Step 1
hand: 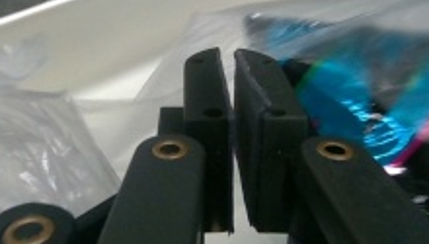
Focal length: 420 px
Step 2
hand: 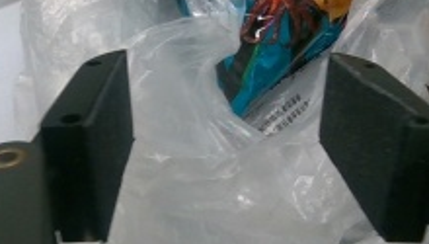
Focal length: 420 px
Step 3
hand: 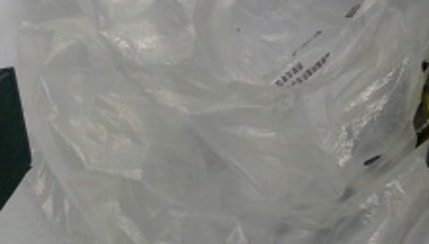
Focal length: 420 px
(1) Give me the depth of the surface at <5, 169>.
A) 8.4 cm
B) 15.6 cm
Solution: A
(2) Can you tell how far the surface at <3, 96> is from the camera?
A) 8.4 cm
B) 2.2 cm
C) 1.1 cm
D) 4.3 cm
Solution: A
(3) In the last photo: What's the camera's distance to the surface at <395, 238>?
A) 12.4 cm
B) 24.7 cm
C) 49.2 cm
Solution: A
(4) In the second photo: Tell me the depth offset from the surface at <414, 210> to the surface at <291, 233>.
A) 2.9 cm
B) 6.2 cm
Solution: B
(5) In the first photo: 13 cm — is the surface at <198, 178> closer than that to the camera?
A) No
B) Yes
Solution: B
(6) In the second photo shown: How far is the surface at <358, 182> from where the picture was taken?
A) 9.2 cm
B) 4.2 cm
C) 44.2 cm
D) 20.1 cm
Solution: A
